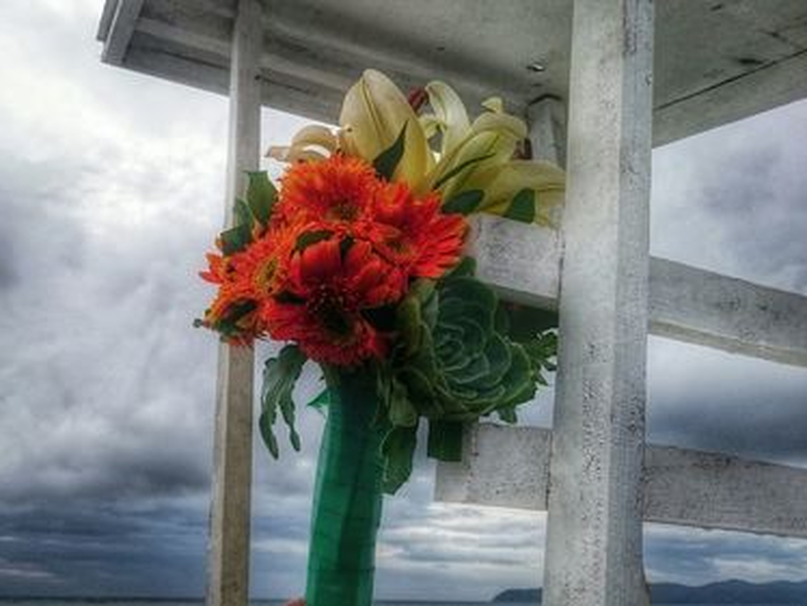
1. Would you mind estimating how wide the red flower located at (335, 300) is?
0.10 metres
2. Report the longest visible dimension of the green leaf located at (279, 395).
0.10 metres
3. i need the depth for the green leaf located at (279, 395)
1.31 metres
